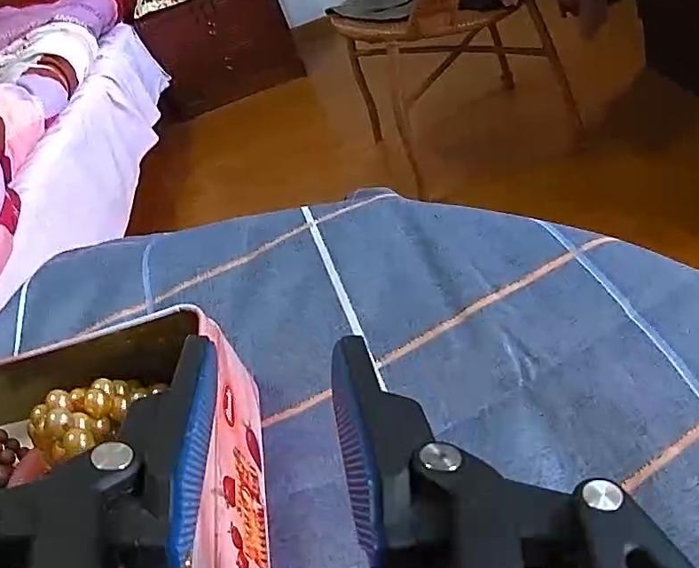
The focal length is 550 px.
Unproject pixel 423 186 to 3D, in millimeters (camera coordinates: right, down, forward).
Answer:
(174, -221, 1249)

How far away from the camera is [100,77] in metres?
1.34

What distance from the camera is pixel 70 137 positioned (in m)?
1.07

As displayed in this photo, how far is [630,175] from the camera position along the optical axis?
107.5 centimetres

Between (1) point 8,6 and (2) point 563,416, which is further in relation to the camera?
(1) point 8,6

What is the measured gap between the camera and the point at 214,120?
6.176 feet

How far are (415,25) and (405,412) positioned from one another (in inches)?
37.72

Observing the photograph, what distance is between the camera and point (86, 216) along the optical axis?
1.04 m

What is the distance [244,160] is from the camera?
5.303 ft

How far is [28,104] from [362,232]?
1.09 m

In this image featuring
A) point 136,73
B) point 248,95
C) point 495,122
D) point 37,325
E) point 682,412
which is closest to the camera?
point 682,412

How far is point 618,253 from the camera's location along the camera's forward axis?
0.634 ft

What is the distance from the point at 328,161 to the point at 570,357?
1344 millimetres

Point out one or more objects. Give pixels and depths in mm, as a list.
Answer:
- cloth [576, 355]: 174 mm

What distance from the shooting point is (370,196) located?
26.9cm

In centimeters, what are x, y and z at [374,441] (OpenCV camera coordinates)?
(0.5, 2.6, 8.8)

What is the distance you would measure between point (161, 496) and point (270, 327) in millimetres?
158

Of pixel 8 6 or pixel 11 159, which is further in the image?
pixel 8 6
